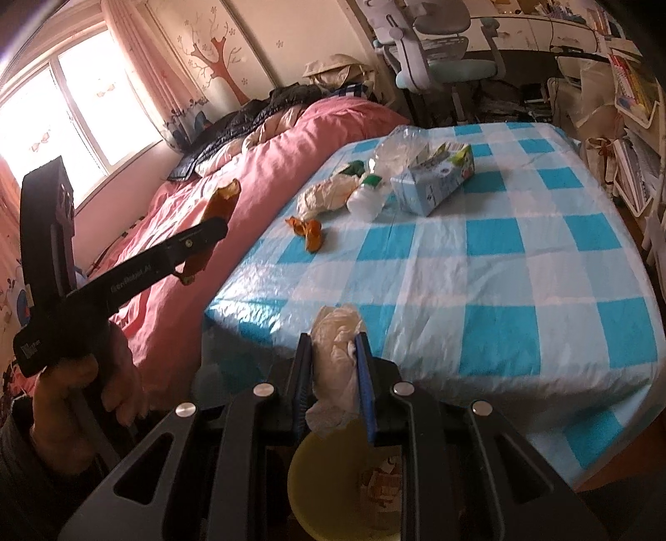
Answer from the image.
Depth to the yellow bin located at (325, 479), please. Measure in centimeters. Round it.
33 centimeters
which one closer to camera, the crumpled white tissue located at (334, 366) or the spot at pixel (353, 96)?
the crumpled white tissue located at (334, 366)
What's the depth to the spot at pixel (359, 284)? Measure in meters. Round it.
0.23 meters
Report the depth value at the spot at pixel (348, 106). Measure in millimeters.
753 millimeters
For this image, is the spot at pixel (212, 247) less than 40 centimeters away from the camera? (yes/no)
yes
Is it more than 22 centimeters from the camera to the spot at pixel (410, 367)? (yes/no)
no
